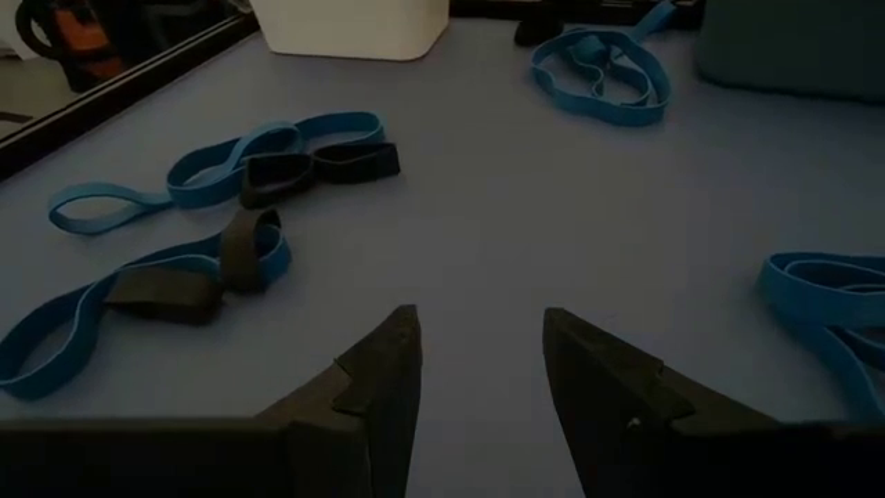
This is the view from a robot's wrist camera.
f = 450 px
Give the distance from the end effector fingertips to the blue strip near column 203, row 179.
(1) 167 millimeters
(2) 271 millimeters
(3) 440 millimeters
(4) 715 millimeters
2

